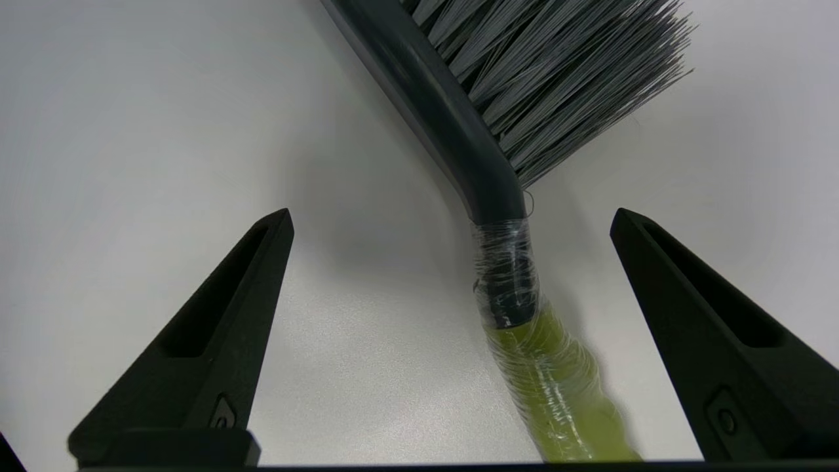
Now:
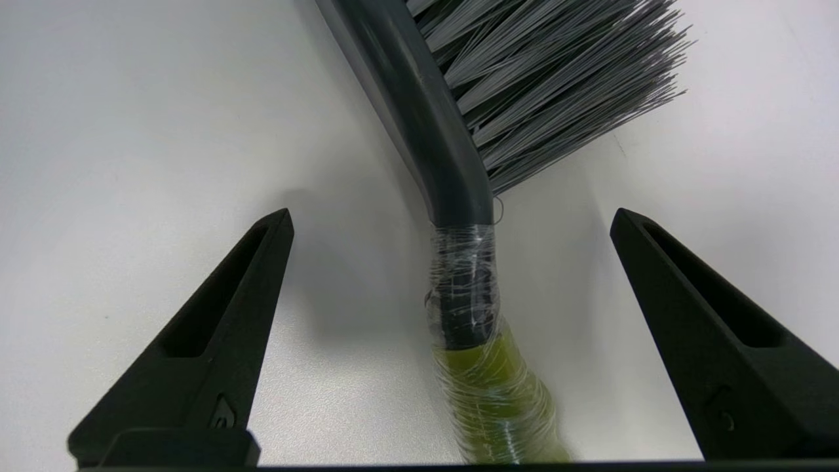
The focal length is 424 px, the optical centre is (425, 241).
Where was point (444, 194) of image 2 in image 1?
[481, 197]
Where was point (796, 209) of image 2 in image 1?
[815, 159]
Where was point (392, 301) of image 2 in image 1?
[443, 290]
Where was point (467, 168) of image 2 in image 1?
[498, 172]
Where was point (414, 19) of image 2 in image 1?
[435, 48]
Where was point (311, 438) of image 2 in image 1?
[388, 413]
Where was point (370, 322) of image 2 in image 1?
[426, 310]
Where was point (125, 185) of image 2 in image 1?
[204, 219]
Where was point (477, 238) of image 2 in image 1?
[514, 231]
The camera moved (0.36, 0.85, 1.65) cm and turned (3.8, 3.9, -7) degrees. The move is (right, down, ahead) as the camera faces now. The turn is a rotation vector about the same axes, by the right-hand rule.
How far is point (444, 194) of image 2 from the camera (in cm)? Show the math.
Same point in image 1: (481, 197)
Lens distortion: small
Without the rotation = (481, 197) rotated by (-3.8, -3.9, 7) degrees = (455, 231)
Disparity in y = 231 - 194 = 37 px
Pixels from centre = 231 - 241 = -10 px
Depth = (focal length × move down - pixels from centre × move ahead) / disparity = (424 × 0.85 - (-10) × 1.65) / 37 = (360.4 - (-16.5)) / 37 = 376.9 / 37 = 10.2 cm
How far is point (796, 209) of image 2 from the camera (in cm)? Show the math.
Same point in image 1: (815, 159)
Lens distortion: small
Without the rotation = (815, 159) rotated by (-3.8, -3.9, 7) degrees = (767, 235)
Disparity in x = 767 - 796 = -29 px
Pixels from centre = 767 - 425 = 342 px
Depth = (focal length × move right - pixels from centre × move ahead) / disparity = (424 × 0.36 - 342 × 1.65) / (-29) = (152.64 - 564.3) / (-29) = -411.66 / (-29) = 14.2 cm
